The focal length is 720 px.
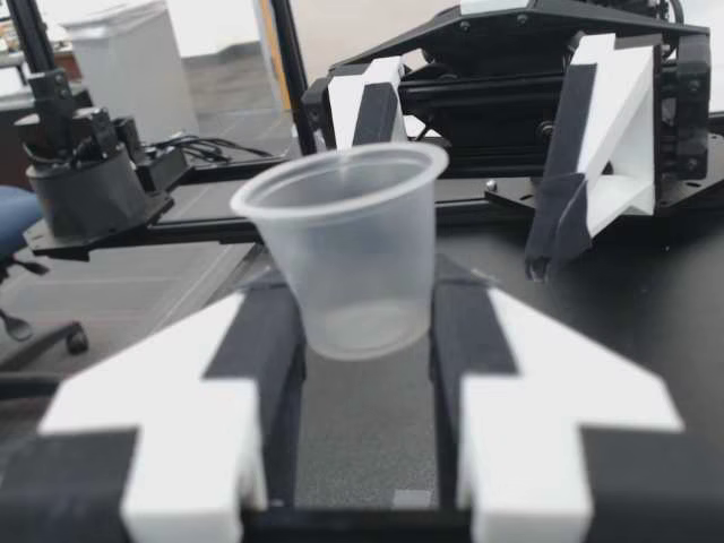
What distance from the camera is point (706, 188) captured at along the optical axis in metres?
0.527

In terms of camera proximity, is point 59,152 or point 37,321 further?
point 37,321

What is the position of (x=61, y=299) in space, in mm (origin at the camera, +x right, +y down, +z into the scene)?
(-1057, 62, 2566)

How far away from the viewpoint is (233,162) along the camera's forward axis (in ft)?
2.950

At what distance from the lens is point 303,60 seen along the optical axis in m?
0.813

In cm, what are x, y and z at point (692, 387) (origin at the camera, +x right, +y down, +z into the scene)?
(17.9, 5.7, 38.5)

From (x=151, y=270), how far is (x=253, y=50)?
10.350 ft

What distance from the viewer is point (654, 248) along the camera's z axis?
52.8 cm

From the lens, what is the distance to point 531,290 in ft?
1.673

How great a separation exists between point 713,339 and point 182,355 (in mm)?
408

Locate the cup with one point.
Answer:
(352, 242)

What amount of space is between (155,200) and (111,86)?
2666 millimetres

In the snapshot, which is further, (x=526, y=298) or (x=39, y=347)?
(x=39, y=347)

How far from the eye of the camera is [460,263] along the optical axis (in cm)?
56.6

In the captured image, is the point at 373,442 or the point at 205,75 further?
the point at 205,75

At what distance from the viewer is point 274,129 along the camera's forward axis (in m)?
4.061

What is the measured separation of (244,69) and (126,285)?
326.0cm

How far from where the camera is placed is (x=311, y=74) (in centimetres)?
82.2
